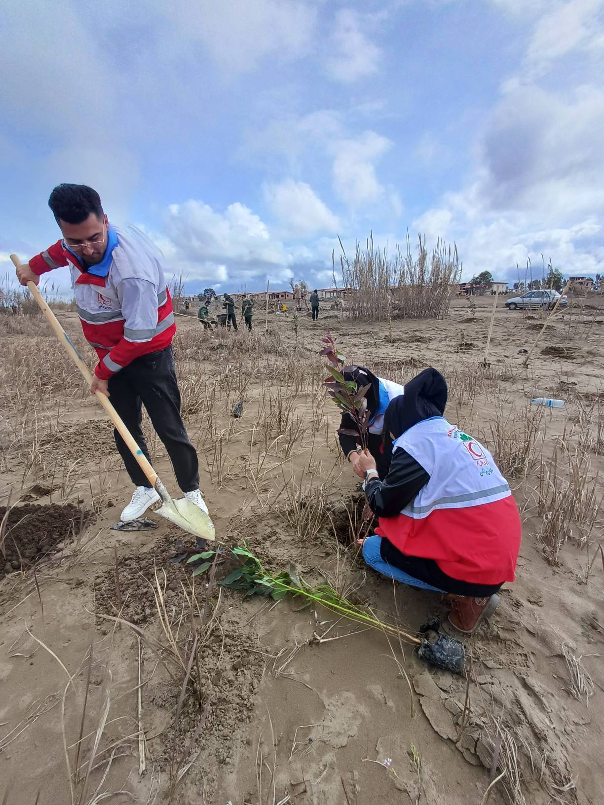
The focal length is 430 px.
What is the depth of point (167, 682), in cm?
149.8
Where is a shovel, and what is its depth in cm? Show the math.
Location: (168, 505)
Opposite edges: (11, 257), (201, 537)
Size in pixels = √((201 − 11)² + (537 − 257)²) = 338 px
True size ≈ 153.7 cm
Depth = focal length × true size / size in pixels = 430 × 153.7 / 338 = 195.5 cm
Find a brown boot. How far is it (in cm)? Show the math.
Location: (471, 612)
Opposite edges: (448, 620), (499, 599)
Size in pixels = √((499 − 448)² + (620 − 599)²) = 55 px
True size ≈ 21.3 cm
Depth = focal length × true size / size in pixels = 430 × 21.3 / 55 = 166.5 cm
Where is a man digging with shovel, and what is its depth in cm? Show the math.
Location: (123, 332)
Opposite edges: (72, 184), (205, 513)
Size in pixels = √((205 − 72)² + (513 − 184)²) = 355 px
True size ≈ 156.1 cm
Depth = focal length × true size / size in pixels = 430 × 156.1 / 355 = 189.1 cm
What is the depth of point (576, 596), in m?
1.861
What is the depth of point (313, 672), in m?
1.561
